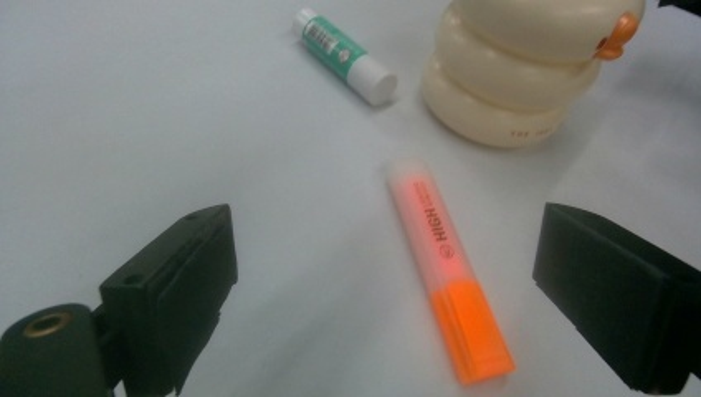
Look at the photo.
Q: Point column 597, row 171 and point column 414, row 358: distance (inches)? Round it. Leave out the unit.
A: 7
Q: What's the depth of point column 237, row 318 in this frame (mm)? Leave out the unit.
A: 159
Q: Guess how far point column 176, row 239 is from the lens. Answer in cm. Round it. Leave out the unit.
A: 7
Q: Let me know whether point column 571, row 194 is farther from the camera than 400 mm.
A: No
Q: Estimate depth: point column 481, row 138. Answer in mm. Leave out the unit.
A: 230
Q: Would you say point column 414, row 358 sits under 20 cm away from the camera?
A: Yes
